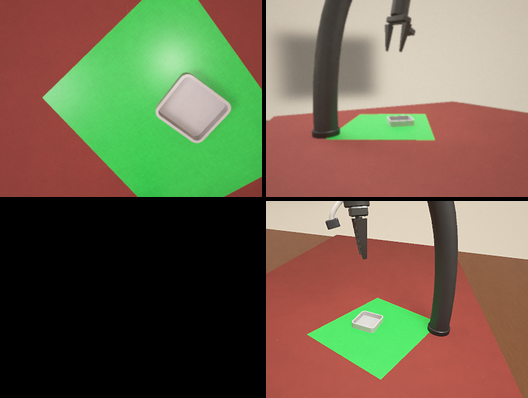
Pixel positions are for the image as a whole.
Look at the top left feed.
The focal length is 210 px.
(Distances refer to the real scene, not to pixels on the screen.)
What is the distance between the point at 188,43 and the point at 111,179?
0.326 metres

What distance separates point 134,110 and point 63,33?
0.191 meters

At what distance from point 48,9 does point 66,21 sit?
1.46 inches

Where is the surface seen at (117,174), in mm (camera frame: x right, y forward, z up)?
(-29, 448, -169)

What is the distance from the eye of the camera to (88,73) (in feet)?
1.298

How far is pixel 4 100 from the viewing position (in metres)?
0.439

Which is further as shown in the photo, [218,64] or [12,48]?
[12,48]

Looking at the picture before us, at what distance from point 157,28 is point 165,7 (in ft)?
0.114

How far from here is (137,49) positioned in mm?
369

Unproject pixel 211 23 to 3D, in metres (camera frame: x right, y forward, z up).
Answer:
(0.133, 0.340, 0.123)

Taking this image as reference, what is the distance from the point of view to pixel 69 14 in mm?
372

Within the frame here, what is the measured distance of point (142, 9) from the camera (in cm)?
35.1

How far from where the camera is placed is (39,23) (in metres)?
0.385

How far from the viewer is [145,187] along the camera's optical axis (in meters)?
0.446

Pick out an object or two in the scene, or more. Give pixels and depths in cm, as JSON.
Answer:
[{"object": "tray", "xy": [192, 108], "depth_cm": 38.0}]

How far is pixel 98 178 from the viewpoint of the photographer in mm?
459
